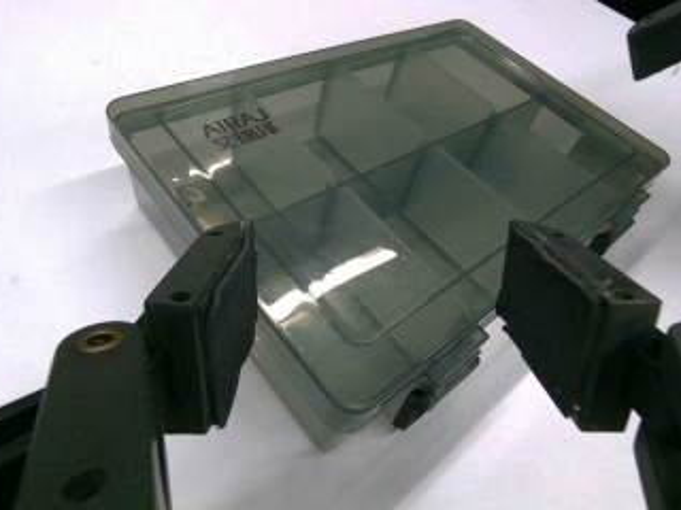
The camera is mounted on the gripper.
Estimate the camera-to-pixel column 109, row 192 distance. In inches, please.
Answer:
7.7 inches
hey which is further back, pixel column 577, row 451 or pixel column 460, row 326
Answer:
pixel column 577, row 451
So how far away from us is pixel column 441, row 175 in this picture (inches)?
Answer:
7.3 inches
